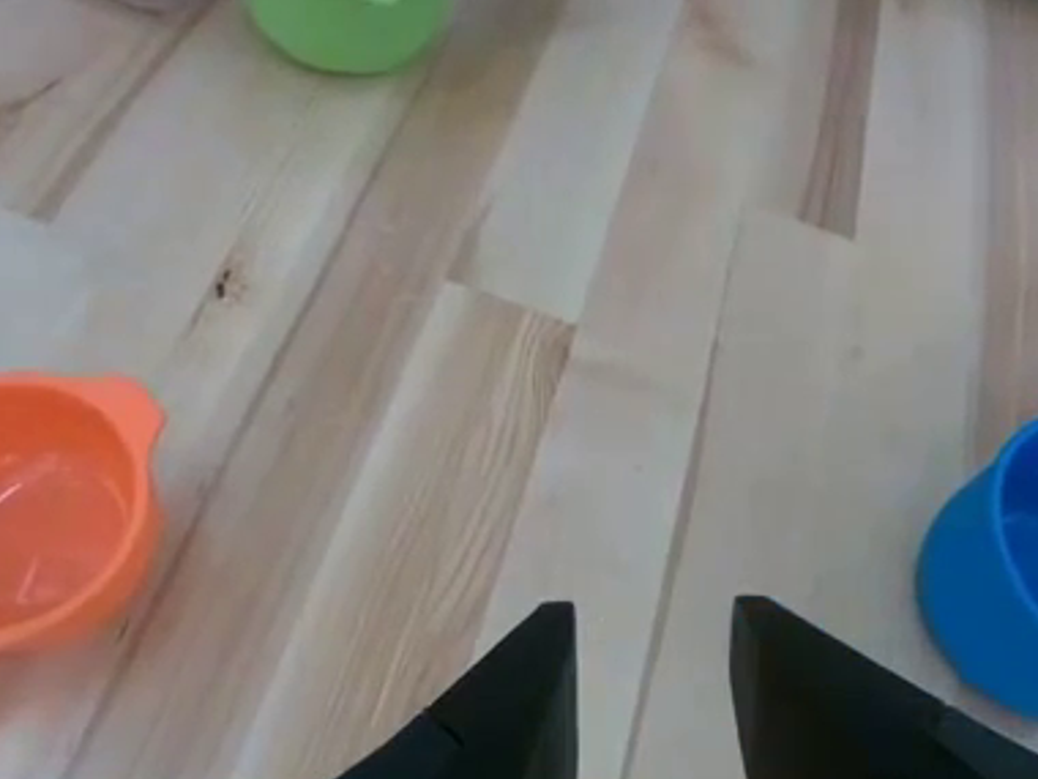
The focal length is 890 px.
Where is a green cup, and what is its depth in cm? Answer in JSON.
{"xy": [348, 25], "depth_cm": 28.5}
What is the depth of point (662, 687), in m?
0.233
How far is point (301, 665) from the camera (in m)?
0.215
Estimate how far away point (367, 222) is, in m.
0.282
